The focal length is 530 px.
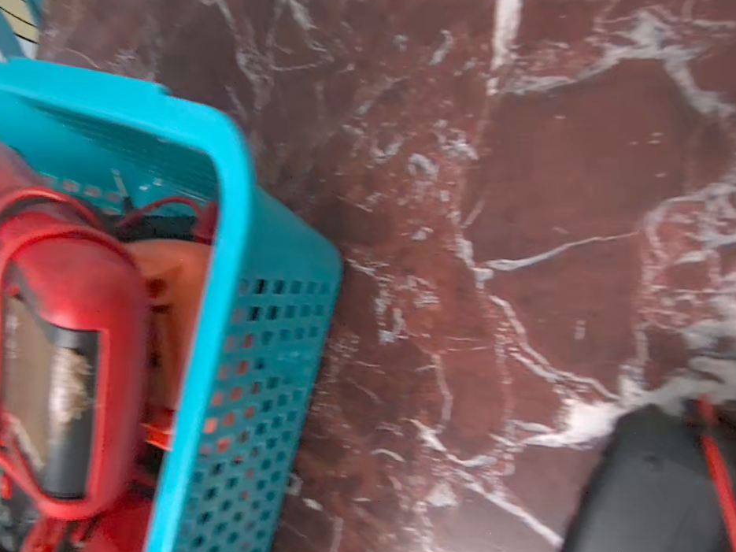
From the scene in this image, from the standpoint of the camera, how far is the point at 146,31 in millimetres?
408

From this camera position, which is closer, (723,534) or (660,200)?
(723,534)

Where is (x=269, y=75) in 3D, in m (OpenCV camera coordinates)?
(-0.058, -0.110, 0.327)

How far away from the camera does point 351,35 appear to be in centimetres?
29.3

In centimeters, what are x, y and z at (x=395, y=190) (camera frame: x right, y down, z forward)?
(1.4, -3.9, 26.7)

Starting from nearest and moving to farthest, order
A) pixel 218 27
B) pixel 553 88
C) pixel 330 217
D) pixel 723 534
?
pixel 723 534, pixel 553 88, pixel 330 217, pixel 218 27

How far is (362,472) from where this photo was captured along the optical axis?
26.1 centimetres

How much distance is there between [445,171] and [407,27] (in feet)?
0.242

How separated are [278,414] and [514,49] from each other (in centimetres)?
18.8

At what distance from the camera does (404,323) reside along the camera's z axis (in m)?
0.256

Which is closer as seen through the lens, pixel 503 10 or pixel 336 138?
pixel 503 10

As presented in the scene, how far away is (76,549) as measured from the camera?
221 millimetres

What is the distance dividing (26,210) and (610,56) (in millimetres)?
223

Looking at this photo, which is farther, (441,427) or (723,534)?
(441,427)

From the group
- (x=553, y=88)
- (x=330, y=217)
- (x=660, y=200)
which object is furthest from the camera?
(x=330, y=217)

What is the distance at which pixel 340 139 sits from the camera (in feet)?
0.955

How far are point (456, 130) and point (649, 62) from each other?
0.264ft

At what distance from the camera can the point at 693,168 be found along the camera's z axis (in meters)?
0.194

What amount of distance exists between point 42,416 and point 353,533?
15.5 centimetres

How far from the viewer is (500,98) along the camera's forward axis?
24.0 cm

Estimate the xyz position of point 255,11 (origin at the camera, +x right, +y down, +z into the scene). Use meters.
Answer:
(-0.069, -0.149, 0.339)

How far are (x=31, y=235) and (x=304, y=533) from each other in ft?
0.629

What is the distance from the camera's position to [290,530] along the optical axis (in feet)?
0.937
